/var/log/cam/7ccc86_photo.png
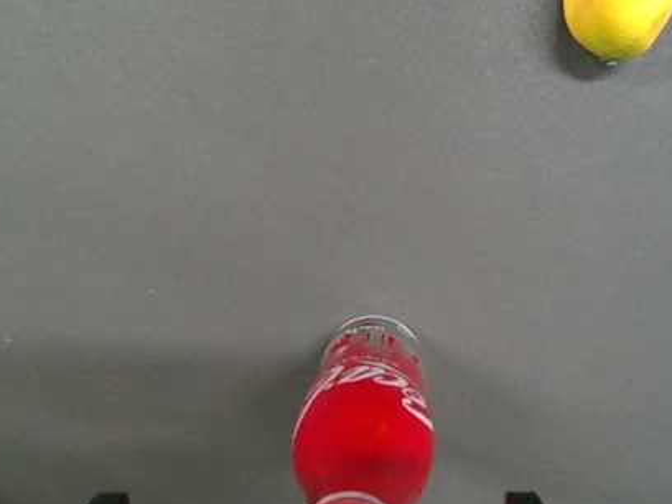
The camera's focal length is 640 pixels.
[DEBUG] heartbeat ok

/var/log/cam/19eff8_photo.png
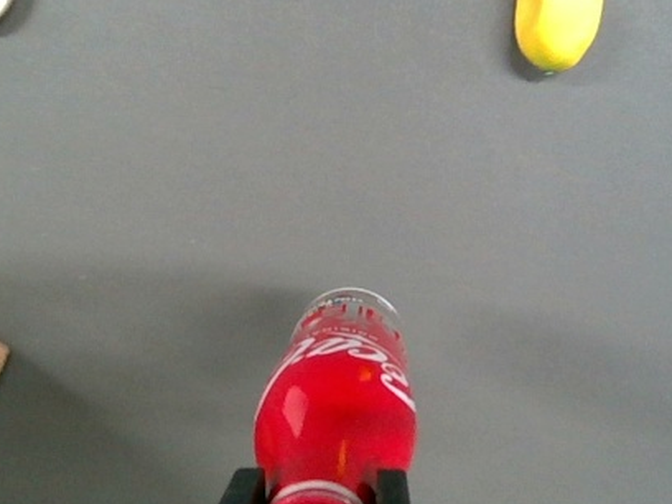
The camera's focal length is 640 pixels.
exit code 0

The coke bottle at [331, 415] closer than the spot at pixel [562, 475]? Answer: Yep.
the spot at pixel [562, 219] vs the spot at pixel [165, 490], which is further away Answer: spot at pixel [165, 490]
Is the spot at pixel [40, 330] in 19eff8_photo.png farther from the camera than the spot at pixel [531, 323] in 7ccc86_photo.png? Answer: Yep.
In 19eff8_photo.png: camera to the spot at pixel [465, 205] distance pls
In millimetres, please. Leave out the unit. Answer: 420
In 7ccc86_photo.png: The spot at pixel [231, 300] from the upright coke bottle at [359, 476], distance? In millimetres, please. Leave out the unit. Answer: 167
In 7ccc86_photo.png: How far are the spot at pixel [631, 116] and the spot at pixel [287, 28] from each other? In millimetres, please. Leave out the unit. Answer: 174
